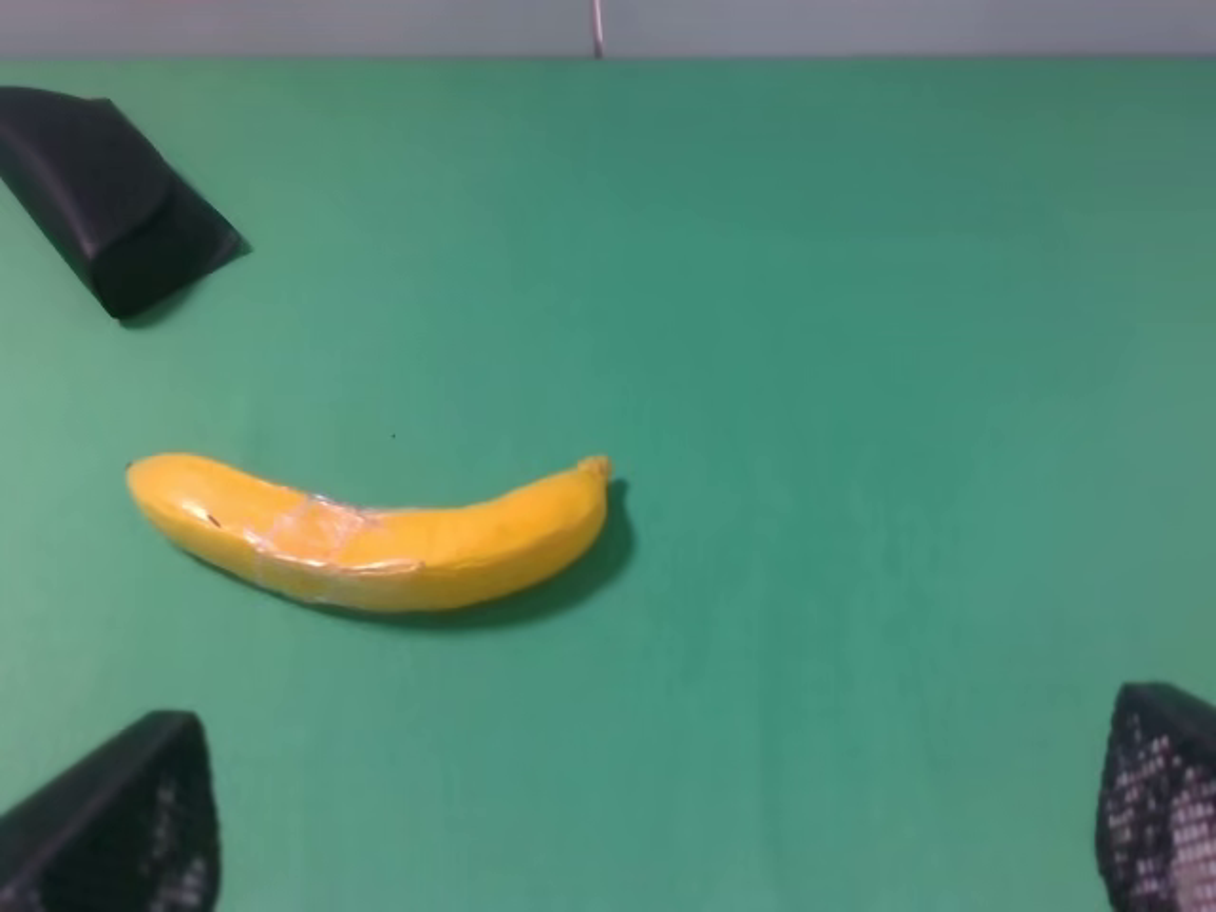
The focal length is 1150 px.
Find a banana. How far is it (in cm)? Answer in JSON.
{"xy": [371, 538], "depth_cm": 40.4}
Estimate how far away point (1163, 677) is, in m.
0.390
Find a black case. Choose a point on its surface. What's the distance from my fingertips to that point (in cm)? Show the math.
Where the fingertips would meet: pixel (636, 745), depth ≈ 12.0 cm
Black case: pixel (113, 196), depth ≈ 52.3 cm
Ahead = object depth - fingertip depth = 52.3 - 12.0 = 40.3 cm
Right of the fingertips ≈ -22.6 cm
Down from the fingertips ≈ -14.6 cm
Distance = sqrt(ahead^2 + right^2 + down^2) = sqrt(40.3^2 + (-22.6)^2 + (-14.6)^2) = 48.5 cm
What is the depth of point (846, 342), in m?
0.499
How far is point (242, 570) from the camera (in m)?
0.423
